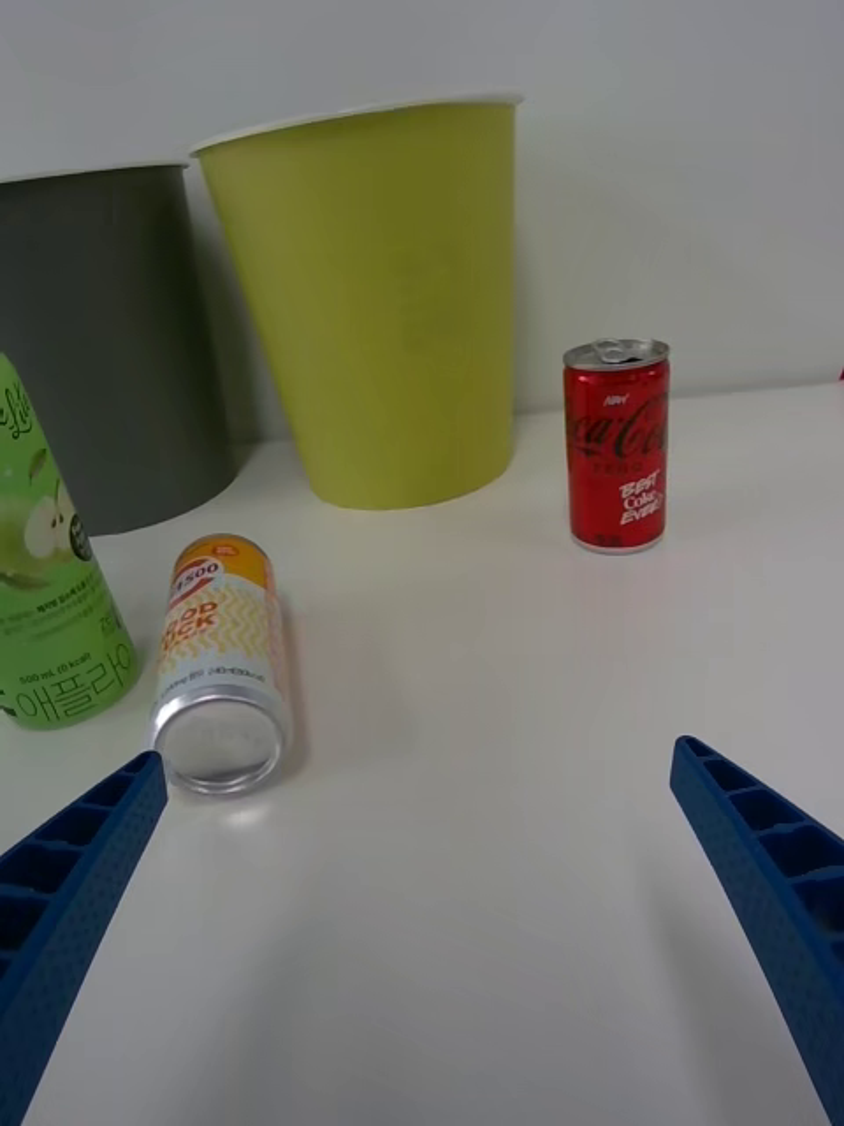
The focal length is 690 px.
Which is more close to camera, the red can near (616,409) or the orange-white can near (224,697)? Closer: the orange-white can
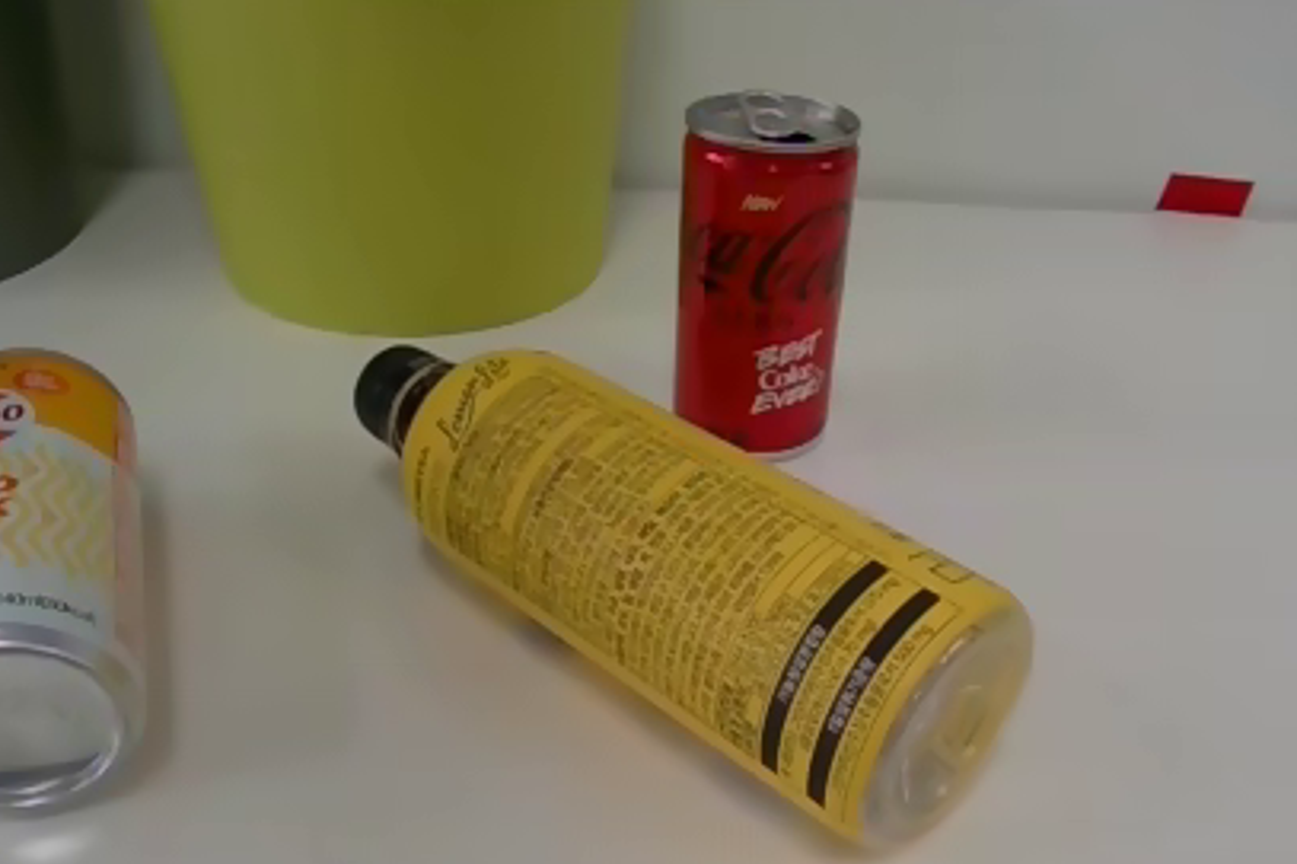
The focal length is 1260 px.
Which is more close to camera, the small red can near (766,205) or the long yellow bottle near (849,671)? Closer: the long yellow bottle
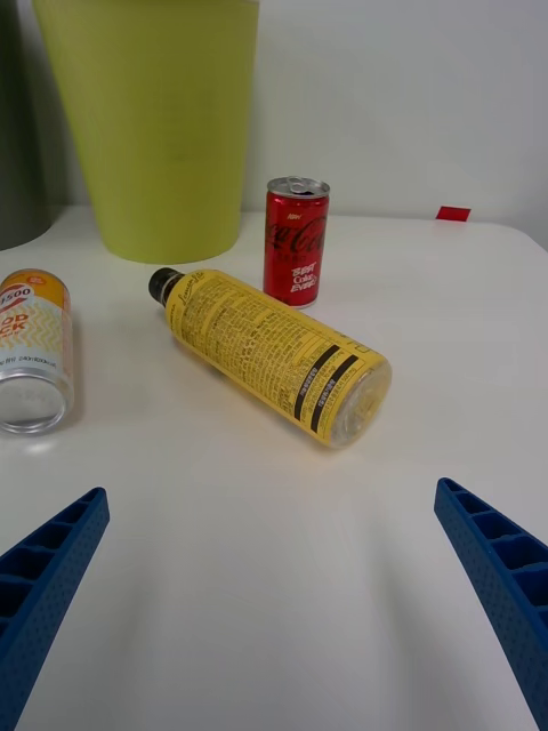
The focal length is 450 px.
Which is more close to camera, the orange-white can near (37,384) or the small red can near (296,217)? Closer: the orange-white can
